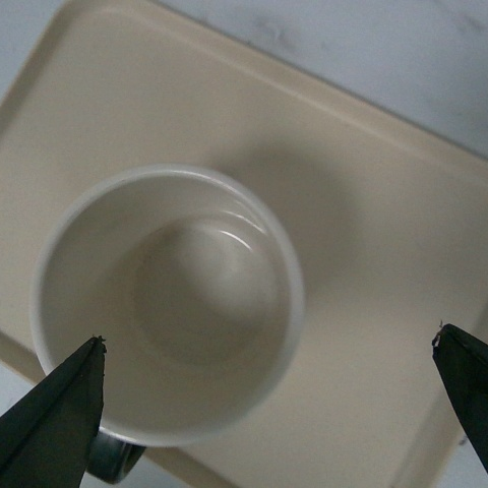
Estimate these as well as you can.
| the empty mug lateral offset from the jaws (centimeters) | left by 3.5 |
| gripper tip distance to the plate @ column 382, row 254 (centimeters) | 13.3 |
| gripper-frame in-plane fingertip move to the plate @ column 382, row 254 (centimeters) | right by 7.5 and down by 3.7 |
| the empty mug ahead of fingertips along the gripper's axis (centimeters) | 9.9 |
